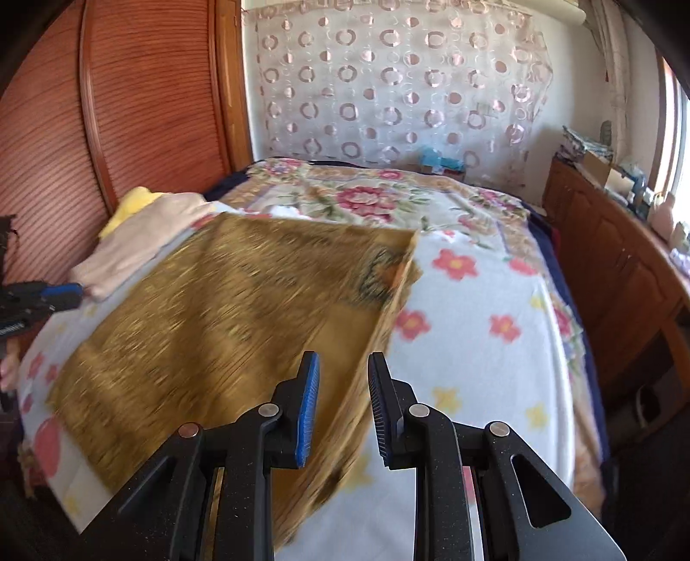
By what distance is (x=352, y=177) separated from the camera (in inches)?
48.12

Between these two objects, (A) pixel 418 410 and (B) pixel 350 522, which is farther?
(B) pixel 350 522

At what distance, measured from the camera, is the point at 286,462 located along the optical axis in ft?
0.207

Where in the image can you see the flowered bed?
(483, 345)

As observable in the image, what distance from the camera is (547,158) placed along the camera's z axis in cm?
137.0

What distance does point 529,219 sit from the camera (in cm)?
98.4

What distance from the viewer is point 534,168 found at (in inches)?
57.98

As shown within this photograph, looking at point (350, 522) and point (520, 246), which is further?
point (520, 246)

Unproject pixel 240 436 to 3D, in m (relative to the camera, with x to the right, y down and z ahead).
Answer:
(-0.028, 0.040, 0.063)

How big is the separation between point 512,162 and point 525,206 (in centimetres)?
73.5

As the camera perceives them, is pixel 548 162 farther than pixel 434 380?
Yes

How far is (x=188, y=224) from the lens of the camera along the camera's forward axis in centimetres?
38.7

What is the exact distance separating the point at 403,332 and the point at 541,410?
15.8cm

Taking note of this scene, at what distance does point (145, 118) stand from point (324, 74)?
144.3 cm

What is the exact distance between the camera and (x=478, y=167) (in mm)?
1648

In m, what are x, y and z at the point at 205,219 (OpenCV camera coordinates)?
(-0.235, -0.129, 0.405)

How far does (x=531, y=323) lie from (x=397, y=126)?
192.9 cm

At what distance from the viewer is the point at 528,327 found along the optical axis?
0.240 meters

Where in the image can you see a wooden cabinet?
(612,267)
